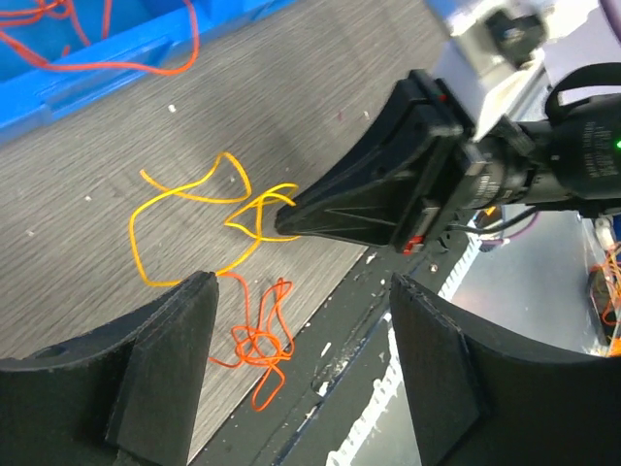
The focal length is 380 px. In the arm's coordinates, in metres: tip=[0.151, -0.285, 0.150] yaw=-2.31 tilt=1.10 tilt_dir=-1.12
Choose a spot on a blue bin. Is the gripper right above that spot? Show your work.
Blue bin: at (149, 29)
Going straight down, the gripper lands at: (188, 278)
Gap right in the image ≈ -0.045 m
Gap up in the image ≈ 0.127 m
Image right, in the arm's axes = (cos(yaw), sin(yaw)) = (cos(-2.31), sin(-2.31)) = (-0.674, -0.739)
Image up, in the arm's axes = (-sin(yaw), cos(yaw)) = (0.739, -0.674)
Move = gap right · image right + gap up · image up = -0.045 · (-0.674, -0.739) + 0.127 · (0.739, -0.674) = (0.124, -0.052) m
New position = tip + move = (0.151, -0.285) + (0.124, -0.052) = (0.275, -0.337) m
Length of the move = √(0.124² + (-0.052)²) = 0.134 m
Lined up (within 0.02 m)? 0.134 ≥ 0.02, so no
